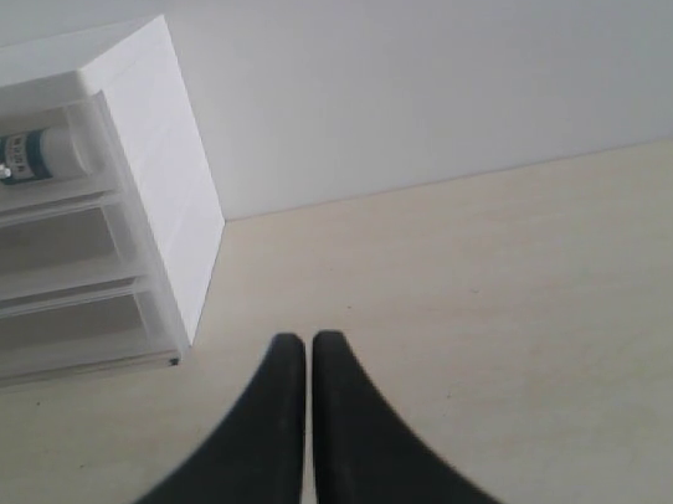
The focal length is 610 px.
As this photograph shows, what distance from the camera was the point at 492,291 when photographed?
50.0cm

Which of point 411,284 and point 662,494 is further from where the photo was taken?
point 411,284

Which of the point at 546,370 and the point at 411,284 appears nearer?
the point at 546,370

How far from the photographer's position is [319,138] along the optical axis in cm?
66.3

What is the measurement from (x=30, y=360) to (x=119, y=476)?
6.13 inches

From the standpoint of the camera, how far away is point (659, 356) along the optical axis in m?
0.407

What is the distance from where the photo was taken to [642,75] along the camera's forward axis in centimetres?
64.2

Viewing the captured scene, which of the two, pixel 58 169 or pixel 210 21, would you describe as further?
pixel 210 21

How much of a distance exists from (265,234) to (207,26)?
0.223 metres

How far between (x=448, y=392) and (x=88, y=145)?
0.293m

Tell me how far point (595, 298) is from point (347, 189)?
30.8cm

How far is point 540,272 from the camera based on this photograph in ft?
1.673

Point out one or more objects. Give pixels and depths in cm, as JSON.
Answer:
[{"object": "bottle", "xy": [40, 155], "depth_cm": 41.4}]

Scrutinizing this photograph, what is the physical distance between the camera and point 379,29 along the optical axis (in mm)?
606

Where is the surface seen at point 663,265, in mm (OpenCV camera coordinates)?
(253, 9, 491)

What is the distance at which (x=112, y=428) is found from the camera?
0.437 metres

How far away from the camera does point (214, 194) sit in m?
0.681

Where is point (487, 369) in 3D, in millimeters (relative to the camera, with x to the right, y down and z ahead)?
(101, 78, 424)
